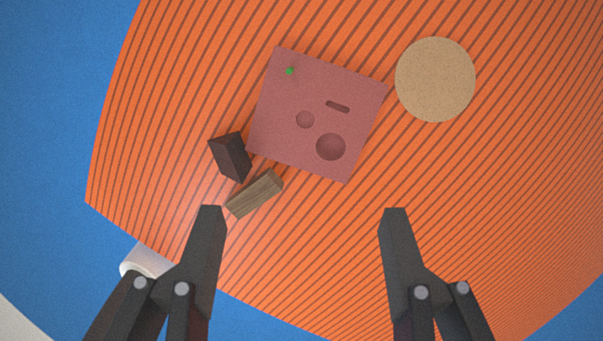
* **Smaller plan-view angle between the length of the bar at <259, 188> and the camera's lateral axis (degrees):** 39°
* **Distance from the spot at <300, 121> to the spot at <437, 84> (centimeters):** 15.2 cm
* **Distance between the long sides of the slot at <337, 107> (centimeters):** 0.7 cm
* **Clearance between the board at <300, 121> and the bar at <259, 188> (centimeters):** 1.5 cm
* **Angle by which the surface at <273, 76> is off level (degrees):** 0°
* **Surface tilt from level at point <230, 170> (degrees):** 47°
